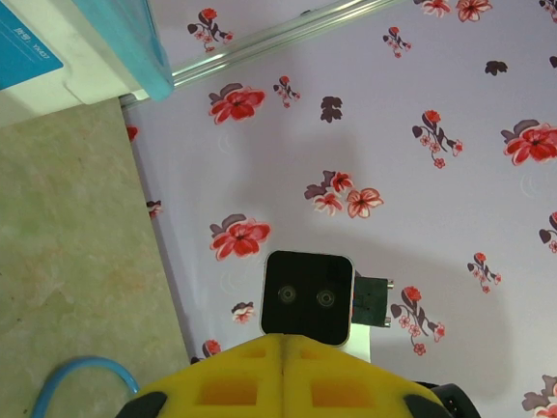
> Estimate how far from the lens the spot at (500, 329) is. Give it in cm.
64.6
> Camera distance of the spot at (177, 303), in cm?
71.3
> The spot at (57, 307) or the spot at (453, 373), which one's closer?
spot at (57, 307)
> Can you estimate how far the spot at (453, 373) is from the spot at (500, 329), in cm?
11.1
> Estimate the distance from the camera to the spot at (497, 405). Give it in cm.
62.3
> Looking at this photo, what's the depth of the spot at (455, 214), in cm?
69.5
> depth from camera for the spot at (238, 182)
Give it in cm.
75.1
